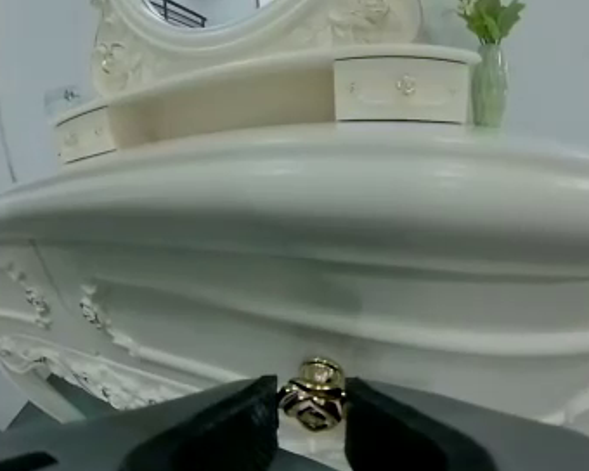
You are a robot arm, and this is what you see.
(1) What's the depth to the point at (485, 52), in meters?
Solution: ~0.287 m
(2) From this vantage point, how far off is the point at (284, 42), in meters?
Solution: ~0.386 m
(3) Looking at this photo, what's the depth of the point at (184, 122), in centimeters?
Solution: ~44.8 cm
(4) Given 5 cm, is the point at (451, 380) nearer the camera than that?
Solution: no
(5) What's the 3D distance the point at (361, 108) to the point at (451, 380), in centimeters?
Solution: ~31.7 cm
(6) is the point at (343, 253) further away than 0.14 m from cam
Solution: no
